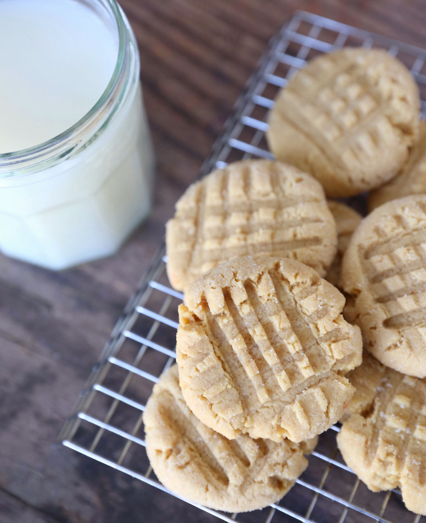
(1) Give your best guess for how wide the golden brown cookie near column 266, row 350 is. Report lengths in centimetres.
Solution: 6.0 centimetres
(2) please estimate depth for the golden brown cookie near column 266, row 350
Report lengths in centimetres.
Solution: 24.0 centimetres
